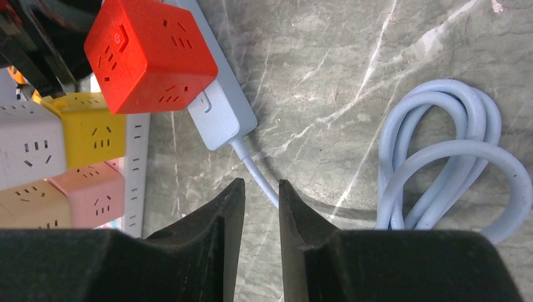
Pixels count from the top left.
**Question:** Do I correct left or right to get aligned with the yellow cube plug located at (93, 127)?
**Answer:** Left.

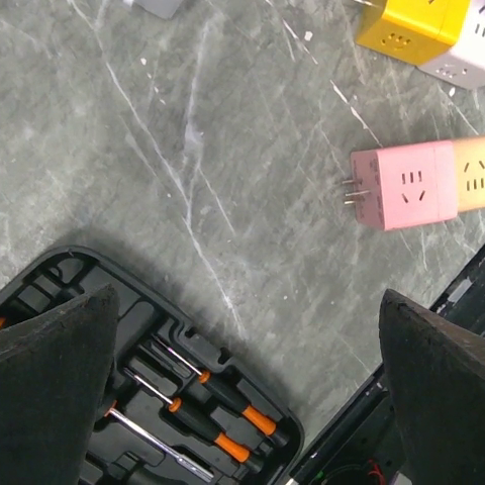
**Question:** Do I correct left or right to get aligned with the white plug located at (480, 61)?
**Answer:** Right.

